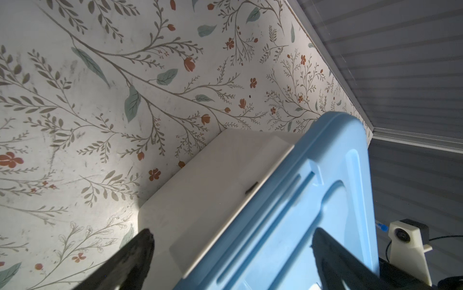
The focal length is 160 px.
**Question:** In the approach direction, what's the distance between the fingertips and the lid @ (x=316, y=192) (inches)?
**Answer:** 1.3

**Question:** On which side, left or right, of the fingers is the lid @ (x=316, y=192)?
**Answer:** right

